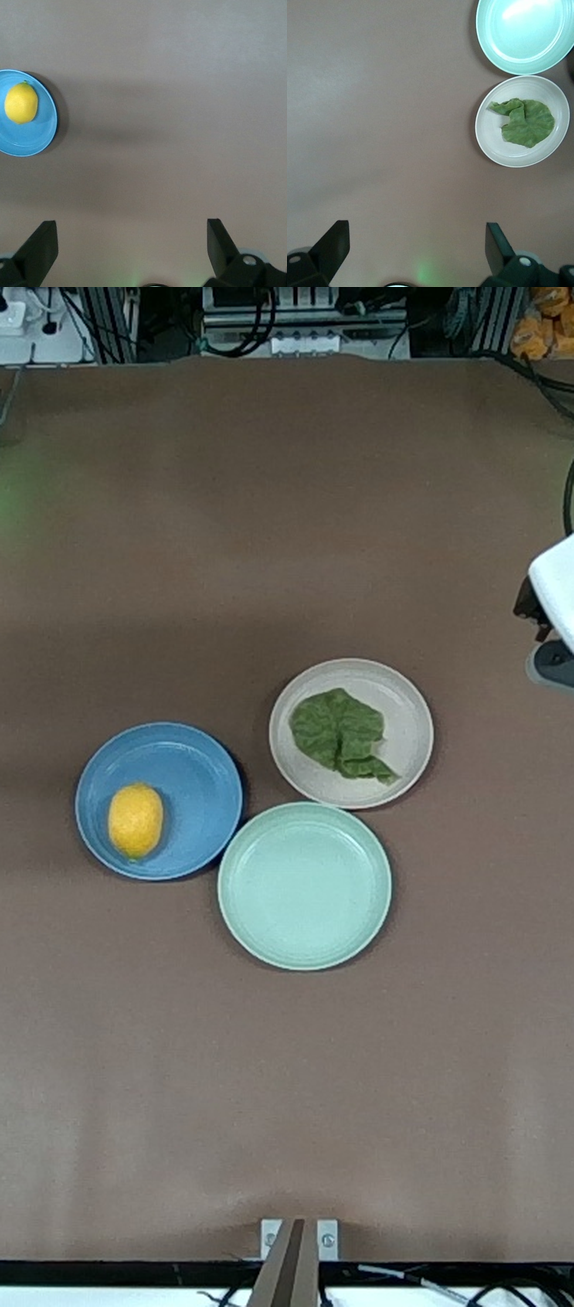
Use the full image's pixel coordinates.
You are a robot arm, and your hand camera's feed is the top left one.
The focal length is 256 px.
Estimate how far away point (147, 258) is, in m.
0.650
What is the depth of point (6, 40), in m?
0.546
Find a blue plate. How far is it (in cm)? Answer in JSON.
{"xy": [23, 138], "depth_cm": 59.1}
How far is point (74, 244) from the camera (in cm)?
66.5
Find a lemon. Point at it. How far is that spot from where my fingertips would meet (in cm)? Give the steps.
Where the fingertips would meet: at (133, 222), depth ~ 16.4 cm
Lemon: at (20, 102), depth ~ 51.6 cm
Ahead = object depth - fingertip depth = 51.6 - 16.4 = 35.2 cm
Right of the fingertips ~ -25.2 cm
Down from the fingertips ~ -11.6 cm
Straight-line distance = sqrt(ahead**2 + right**2 + down**2) = sqrt(35.2**2 + (-25.2)**2 + (-11.6)**2) = 44.8 cm
